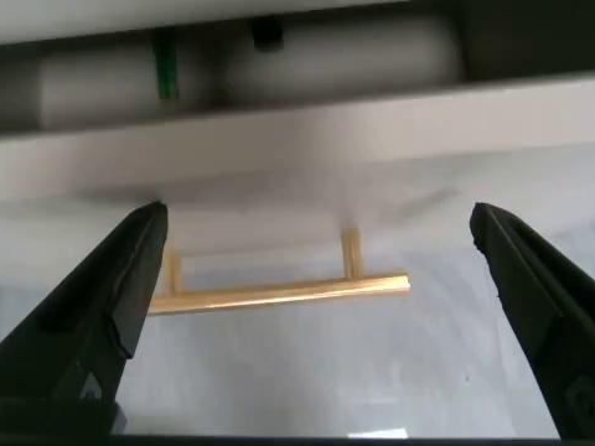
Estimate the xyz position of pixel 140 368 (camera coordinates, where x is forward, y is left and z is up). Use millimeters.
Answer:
(649, 255, -236)

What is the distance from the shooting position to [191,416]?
2.076ft

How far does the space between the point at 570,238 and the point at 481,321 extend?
20.3 centimetres

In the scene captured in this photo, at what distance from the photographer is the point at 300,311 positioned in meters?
0.65

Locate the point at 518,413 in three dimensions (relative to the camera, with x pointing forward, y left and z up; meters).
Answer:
(0.613, -0.335, -0.289)

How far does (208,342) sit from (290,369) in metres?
0.14

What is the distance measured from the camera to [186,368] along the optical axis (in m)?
0.65

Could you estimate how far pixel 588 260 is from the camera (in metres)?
0.65

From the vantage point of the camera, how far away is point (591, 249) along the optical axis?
2.142 feet

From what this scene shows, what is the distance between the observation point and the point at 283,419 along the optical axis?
625 mm

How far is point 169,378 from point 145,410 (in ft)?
0.20

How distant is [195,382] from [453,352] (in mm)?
409

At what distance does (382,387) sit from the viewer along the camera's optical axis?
2.052 ft

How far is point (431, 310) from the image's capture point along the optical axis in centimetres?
64.1

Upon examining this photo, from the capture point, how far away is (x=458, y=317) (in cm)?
63.8

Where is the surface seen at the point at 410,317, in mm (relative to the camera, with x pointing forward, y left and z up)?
(641, -179, -150)

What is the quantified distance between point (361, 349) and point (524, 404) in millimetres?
259
